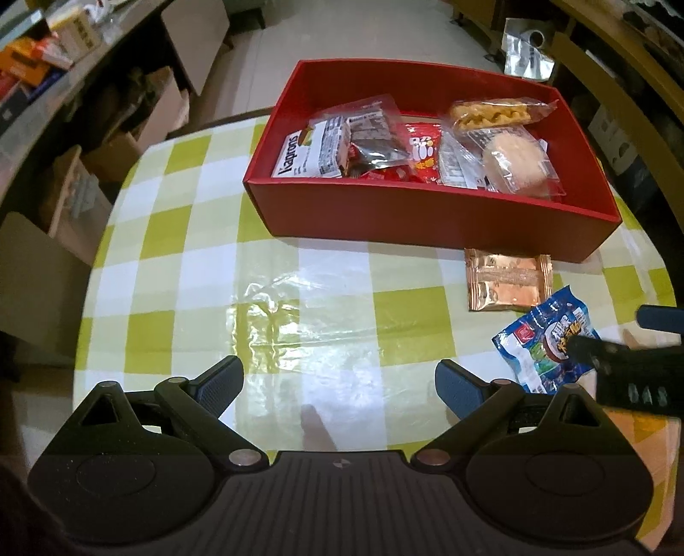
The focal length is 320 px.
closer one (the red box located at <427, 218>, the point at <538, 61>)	red box located at <427, 218>
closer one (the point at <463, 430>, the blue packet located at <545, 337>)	point at <463, 430>
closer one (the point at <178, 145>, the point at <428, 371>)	point at <428, 371>
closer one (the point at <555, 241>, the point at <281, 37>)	point at <555, 241>
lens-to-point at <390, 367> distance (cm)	21.4
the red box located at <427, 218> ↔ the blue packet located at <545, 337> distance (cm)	12.3
